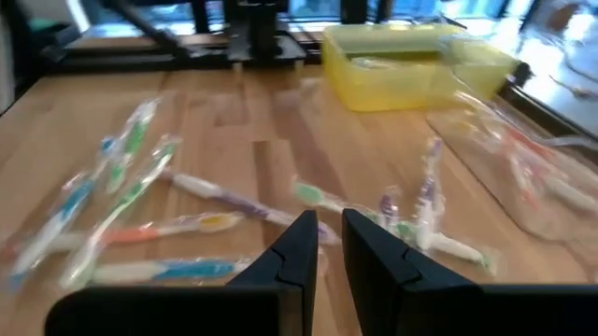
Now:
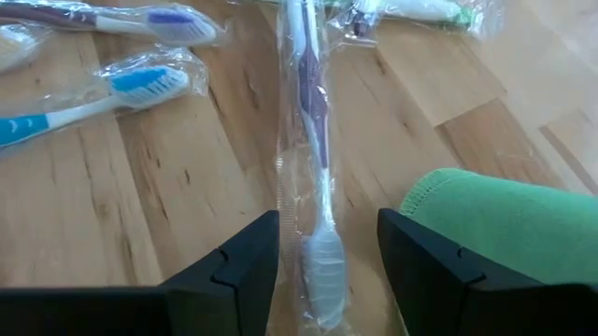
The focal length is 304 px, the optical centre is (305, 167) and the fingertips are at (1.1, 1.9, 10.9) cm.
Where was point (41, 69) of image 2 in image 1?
[232, 235]
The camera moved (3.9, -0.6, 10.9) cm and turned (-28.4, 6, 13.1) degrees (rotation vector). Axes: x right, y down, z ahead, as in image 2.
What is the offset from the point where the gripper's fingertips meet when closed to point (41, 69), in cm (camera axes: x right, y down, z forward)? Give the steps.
Match in image 1: (232, 235)
Lens distortion: small
Without the rotation = (232, 235) rotated by (28.4, -6, -13.1) degrees = (197, 101)
Disparity in x = 197 - 41 = 156 px
Pixels from centre = 197 - 305 = -108 px
Depth = (focal length × move right - pixels from centre × move ahead) / disparity = (304 × 3.9 - (-108) × 10.9) / 156 = (1185.6 - (-1177.2)) / 156 = 2362.8 / 156 = 15.1 cm
Right of the camera ≈ -13.3 cm
Down from the camera ≈ -5.0 cm
From the fingertips = (right, down, depth) - fingertips = (-13.3, -5.0, 15.1) - (1.1, 1.9, 10.9) = (-14.4, -6.9, 4.2) cm
Between the fingers? no
